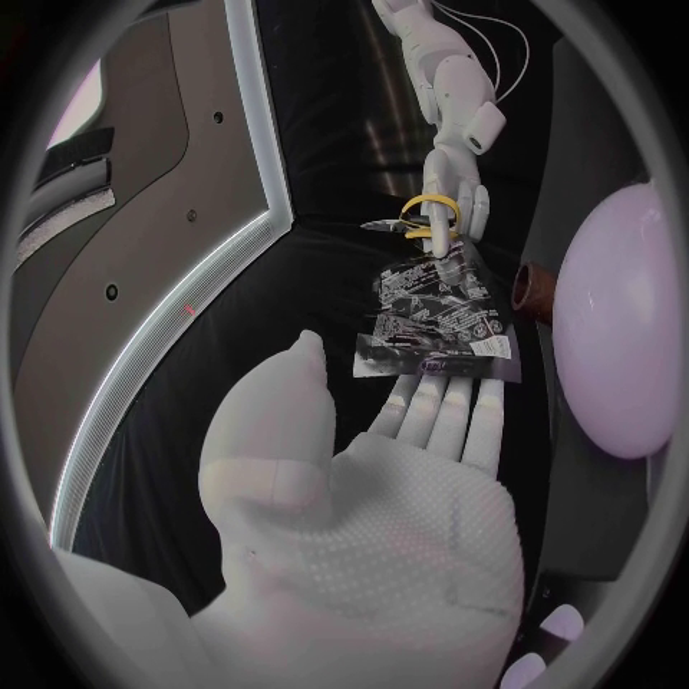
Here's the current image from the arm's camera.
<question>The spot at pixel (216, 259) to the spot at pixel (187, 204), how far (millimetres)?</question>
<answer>371 millimetres</answer>
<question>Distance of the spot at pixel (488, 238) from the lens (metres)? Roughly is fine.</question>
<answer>0.91 metres</answer>
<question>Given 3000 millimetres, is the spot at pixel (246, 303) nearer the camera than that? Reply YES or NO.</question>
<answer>YES</answer>
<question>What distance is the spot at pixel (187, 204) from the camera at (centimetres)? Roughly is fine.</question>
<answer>86 centimetres</answer>
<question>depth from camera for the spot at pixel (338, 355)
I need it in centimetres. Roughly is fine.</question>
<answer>80 centimetres</answer>
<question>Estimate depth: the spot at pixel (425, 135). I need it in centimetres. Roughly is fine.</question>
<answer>80 centimetres</answer>
